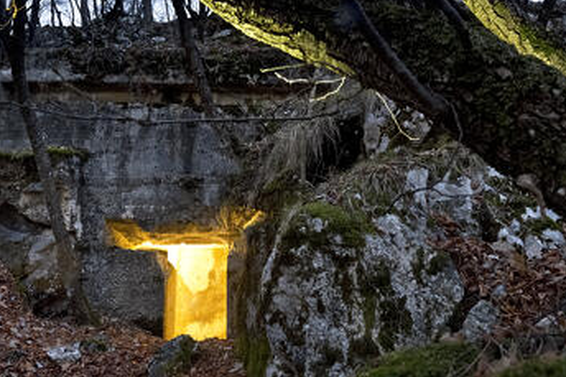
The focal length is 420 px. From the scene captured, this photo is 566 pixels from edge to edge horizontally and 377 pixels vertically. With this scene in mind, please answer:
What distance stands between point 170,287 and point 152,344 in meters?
2.10

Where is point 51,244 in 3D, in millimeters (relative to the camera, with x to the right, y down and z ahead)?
(-3457, 807, 6462)

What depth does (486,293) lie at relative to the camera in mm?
3061

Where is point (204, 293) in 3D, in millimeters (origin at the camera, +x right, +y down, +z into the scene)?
(-1827, 2422, 10142)

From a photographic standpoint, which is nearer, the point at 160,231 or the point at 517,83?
the point at 517,83

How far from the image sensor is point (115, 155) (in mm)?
6931

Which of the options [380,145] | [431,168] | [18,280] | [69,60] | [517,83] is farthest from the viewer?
[69,60]

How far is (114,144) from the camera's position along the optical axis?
6.95 meters

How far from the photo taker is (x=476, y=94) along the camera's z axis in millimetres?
1445

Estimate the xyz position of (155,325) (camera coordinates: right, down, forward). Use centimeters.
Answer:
(-195, 206, 669)

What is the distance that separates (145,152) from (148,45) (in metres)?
2.67

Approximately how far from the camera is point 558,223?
11.2 feet

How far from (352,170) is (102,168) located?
4421 millimetres

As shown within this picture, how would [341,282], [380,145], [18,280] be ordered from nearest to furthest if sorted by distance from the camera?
1. [341,282]
2. [380,145]
3. [18,280]

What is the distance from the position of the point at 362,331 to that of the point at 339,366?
0.28m

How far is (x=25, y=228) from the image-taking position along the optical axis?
6.63 metres

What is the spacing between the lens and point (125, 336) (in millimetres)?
5659

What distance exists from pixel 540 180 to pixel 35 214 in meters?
7.06

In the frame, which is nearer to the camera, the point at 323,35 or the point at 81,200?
the point at 323,35

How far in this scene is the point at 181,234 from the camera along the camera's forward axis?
282 inches

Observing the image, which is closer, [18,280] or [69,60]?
[18,280]

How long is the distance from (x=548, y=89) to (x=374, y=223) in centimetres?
218

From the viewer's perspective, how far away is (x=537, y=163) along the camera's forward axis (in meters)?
1.40
